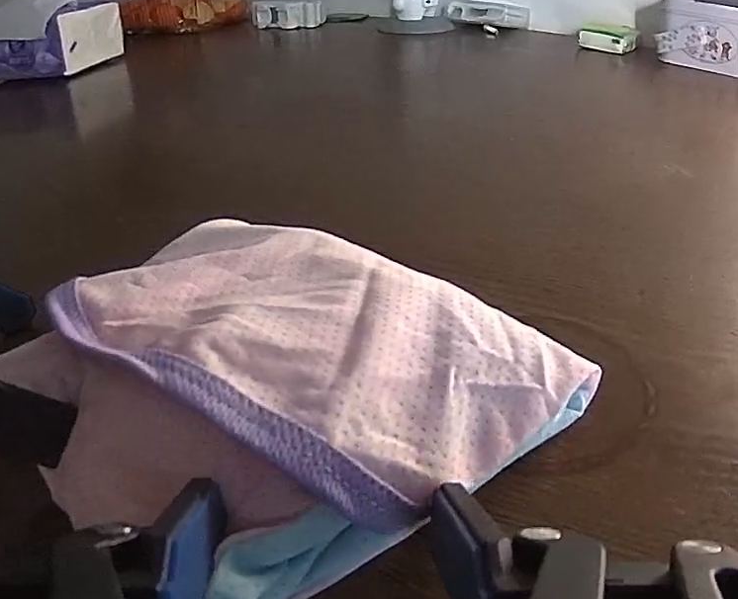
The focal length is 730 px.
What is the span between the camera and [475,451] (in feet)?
0.512

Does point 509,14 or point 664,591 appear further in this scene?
point 509,14

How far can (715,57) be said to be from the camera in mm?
591

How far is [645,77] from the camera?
1.876 ft

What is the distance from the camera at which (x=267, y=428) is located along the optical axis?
142 millimetres

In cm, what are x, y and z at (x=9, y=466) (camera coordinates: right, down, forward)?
(-10.8, 5.0, 19.9)

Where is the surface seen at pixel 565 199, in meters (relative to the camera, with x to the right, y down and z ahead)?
(0.096, -0.049, 0.349)

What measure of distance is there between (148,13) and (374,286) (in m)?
0.854

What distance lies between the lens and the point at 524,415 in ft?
0.552

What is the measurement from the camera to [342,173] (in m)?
0.391

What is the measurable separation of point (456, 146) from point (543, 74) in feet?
0.692

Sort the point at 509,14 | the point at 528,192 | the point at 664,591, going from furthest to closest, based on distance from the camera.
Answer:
the point at 509,14 > the point at 528,192 > the point at 664,591

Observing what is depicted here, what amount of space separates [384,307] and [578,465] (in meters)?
0.071

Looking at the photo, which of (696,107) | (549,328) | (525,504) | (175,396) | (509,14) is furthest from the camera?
(509,14)

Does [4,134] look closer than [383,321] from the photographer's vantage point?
No

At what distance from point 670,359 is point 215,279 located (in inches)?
5.91

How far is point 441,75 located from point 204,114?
0.640 feet

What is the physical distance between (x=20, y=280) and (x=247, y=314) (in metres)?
0.192

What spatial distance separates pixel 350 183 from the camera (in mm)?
375

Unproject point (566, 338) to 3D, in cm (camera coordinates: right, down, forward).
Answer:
(6.7, 1.3, 24.4)

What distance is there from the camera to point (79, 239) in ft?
1.105

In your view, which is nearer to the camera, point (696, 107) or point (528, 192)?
point (528, 192)

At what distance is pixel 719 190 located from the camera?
35.6cm
